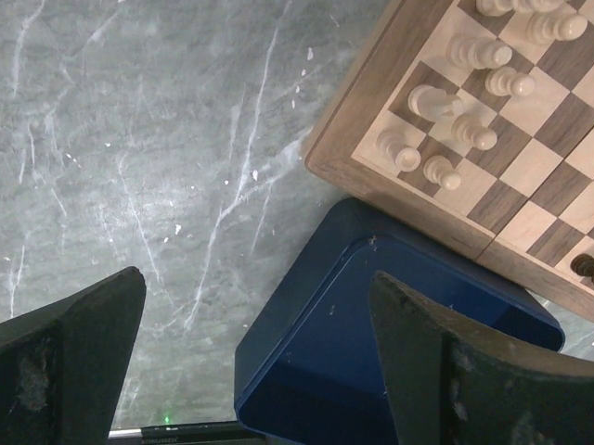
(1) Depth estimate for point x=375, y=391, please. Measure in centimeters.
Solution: about 38.9cm
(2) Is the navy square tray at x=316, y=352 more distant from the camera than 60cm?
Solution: no
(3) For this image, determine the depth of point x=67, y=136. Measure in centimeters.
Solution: about 24.2cm
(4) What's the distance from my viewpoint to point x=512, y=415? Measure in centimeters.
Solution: about 6.2cm
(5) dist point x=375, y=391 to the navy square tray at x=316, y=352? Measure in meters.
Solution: about 0.085m
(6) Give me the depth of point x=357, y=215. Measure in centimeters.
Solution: about 25.7cm
